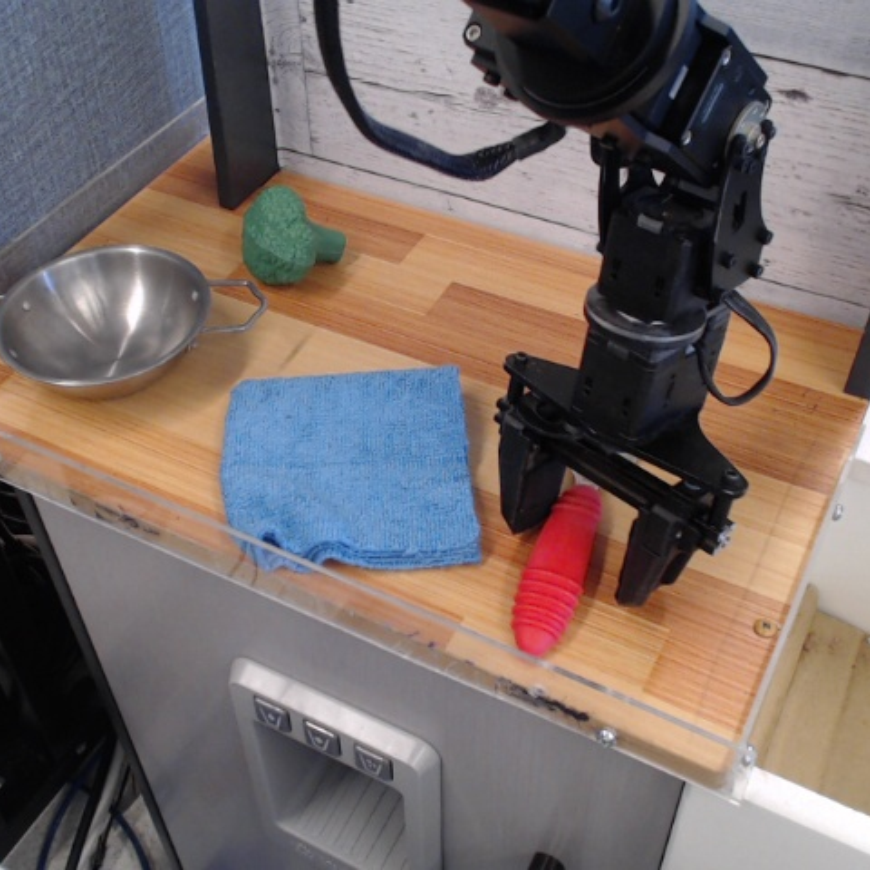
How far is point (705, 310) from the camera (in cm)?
36.9
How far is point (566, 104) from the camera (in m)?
0.267
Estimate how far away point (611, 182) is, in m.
0.350
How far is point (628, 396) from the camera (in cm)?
36.9
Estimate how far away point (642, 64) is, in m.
0.254
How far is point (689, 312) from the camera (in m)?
0.359
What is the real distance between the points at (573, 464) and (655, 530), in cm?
4.5
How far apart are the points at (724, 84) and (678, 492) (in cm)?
13.8
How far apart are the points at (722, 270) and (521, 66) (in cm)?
11.0
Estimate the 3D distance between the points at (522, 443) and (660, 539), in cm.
6.4
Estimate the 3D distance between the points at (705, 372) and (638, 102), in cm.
14.8
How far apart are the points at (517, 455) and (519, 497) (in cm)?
1.8
